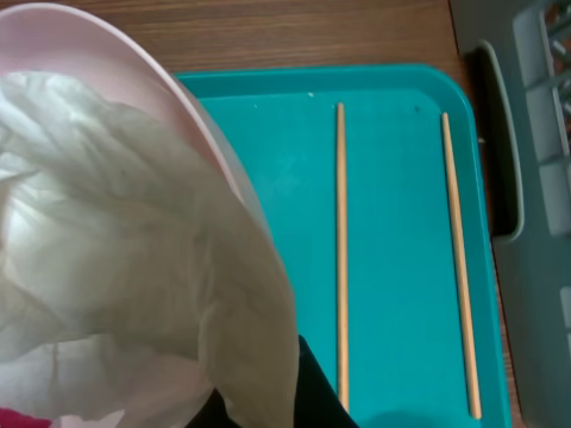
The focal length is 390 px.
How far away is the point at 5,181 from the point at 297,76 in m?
0.206

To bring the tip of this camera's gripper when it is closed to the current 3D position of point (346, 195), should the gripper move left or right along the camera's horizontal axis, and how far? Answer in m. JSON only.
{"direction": "right", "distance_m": 0.050}

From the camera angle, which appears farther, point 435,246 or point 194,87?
point 435,246

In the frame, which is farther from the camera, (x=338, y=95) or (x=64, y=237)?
(x=338, y=95)

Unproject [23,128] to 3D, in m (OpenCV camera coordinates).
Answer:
(-0.081, -0.026, 0.117)

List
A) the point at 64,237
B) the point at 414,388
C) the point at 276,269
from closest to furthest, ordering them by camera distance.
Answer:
the point at 276,269 → the point at 64,237 → the point at 414,388

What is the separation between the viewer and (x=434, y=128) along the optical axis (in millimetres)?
313

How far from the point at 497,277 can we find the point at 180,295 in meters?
0.293

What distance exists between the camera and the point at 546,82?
265 millimetres

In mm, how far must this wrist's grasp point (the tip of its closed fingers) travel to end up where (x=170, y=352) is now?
42

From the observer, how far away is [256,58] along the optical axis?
0.959 feet

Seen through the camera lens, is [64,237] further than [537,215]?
No

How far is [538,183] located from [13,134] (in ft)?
1.007

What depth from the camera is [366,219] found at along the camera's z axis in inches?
11.80

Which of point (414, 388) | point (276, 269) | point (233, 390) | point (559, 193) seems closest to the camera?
point (233, 390)

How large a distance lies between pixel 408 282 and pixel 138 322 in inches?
9.12

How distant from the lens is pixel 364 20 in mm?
311

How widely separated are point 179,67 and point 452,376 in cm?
31.7

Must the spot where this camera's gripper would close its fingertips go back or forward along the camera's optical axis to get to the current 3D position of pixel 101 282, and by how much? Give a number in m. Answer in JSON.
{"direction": "forward", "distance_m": 0.031}

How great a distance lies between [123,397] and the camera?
126mm

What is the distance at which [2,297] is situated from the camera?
133 millimetres

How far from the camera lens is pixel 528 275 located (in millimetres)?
293

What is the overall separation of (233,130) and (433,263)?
187 mm

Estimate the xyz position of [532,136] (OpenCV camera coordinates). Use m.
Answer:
(0.174, -0.055, 0.275)

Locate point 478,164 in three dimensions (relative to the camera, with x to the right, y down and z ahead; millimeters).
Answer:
(151, -39, 305)

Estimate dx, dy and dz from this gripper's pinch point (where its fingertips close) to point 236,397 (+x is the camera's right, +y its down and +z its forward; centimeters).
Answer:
(-0.5, -0.4, -3.3)

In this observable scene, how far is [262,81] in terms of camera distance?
279 mm
